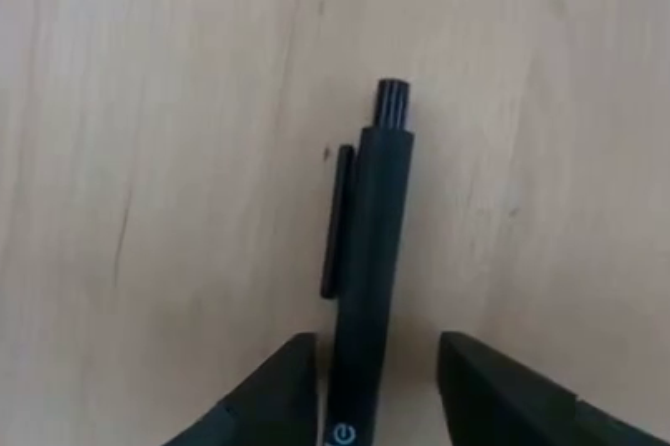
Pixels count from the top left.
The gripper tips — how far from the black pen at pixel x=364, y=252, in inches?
0.9

